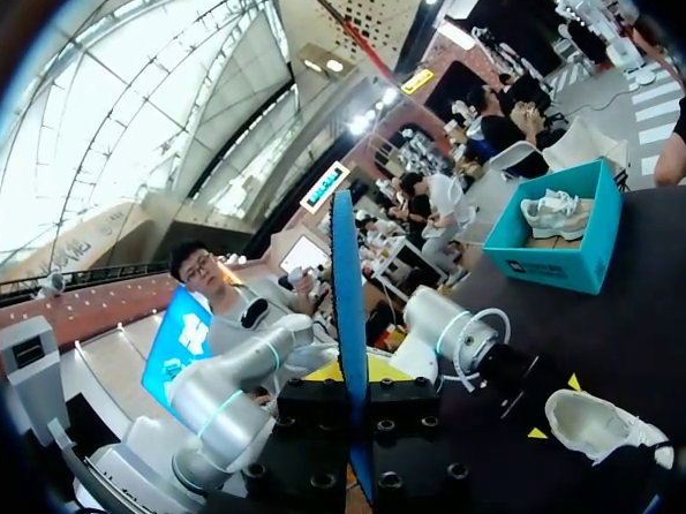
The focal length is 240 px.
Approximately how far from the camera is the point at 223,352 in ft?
2.66

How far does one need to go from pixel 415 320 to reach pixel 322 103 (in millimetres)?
6936

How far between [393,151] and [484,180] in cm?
322.8

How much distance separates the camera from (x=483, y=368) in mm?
321

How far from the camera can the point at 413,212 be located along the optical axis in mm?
2929

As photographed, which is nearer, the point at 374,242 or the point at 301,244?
the point at 374,242

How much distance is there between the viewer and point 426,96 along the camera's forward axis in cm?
483.7

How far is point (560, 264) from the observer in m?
0.35

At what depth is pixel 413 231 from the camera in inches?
119.03

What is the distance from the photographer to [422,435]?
0.192ft

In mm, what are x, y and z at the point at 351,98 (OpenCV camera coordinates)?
(152, -4457, 5775)

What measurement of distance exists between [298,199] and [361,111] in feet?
11.10

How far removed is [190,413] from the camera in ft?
0.85

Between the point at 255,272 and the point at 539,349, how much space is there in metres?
7.17

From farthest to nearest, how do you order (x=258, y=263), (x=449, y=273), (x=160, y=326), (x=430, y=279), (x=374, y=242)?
(x=258, y=263) > (x=374, y=242) > (x=430, y=279) > (x=449, y=273) > (x=160, y=326)

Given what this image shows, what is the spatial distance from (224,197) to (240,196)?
0.57 metres

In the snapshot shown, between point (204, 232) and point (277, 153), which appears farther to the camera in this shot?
point (277, 153)

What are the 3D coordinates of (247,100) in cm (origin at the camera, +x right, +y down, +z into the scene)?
(-239.8, -382.2, 471.8)

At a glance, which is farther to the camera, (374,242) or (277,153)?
(277,153)

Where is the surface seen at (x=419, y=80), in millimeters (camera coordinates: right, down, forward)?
(1789, -4439, 4645)

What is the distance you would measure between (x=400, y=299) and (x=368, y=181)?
16.154ft

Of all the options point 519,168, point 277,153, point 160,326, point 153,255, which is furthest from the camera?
point 277,153

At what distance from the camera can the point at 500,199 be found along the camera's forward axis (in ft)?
8.49
